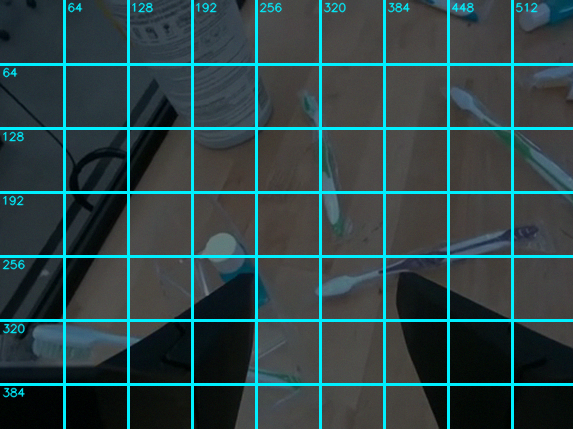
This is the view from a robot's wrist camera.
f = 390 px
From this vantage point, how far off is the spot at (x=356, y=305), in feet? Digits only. 1.0
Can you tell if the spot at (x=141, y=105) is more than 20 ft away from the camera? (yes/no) No.
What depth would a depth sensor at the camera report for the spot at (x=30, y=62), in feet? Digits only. 8.2
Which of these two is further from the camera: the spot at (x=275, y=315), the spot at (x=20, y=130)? spot at (x=20, y=130)
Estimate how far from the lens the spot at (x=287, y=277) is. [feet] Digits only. 1.1
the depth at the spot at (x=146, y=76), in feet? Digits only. 6.8
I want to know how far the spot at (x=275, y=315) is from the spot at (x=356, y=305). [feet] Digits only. 0.2
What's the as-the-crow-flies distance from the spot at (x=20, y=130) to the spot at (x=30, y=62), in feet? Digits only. 2.2
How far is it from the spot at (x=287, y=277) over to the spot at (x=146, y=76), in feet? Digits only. 6.7
